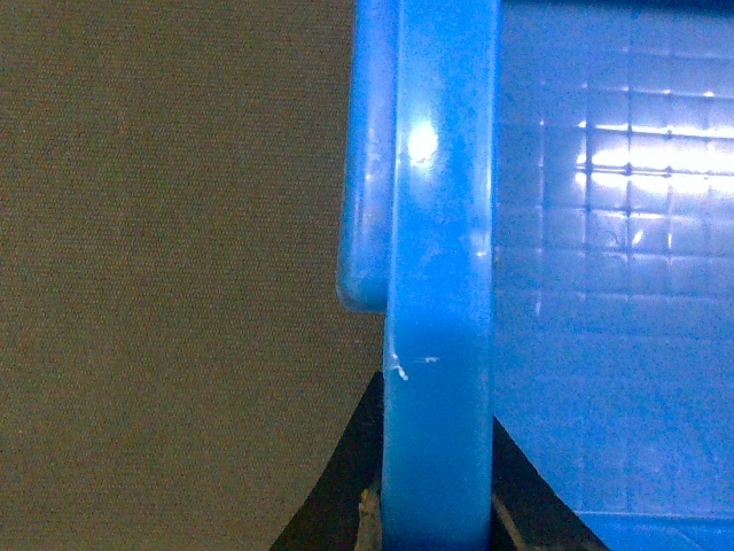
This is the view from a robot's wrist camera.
Operator: What's the depth of pixel (159, 240) in this frame?
(1) 142mm (2) 241mm
Robot: 2
Operator: What's the depth of pixel (431, 273) in this frame?
(1) 67mm (2) 118mm (3) 21mm (4) 38mm
Robot: 1
Operator: What's the depth of pixel (329, 468) in this frame?
(1) 70mm (2) 175mm (3) 110mm (4) 44mm
Robot: 1
Operator: What's the depth of pixel (141, 215) in this frame?
(1) 1137mm (2) 111mm (3) 241mm (4) 524mm
Robot: 3
Operator: What's the depth of pixel (473, 61) in this frame?
(1) 45mm (2) 69mm
Robot: 2
Operator: What's the depth of pixel (181, 471) in this frame?
(1) 235mm (2) 49mm (3) 107mm
Robot: 1
Operator: In this picture, how far from the camera is pixel (148, 392)?
(1) 236mm (2) 126mm
Robot: 1
